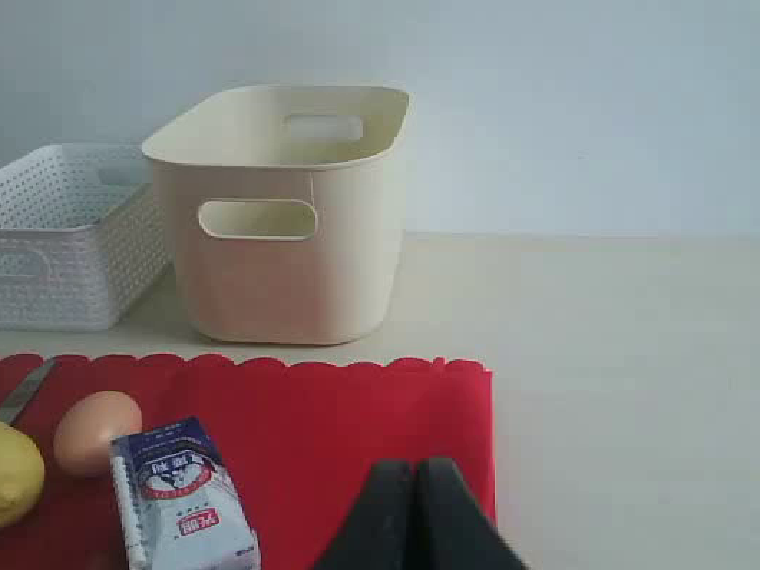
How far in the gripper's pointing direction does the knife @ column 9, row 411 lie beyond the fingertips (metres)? 0.311 metres
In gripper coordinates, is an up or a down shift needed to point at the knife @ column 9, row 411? Down
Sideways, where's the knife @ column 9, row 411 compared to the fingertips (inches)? Left by 9.9 inches
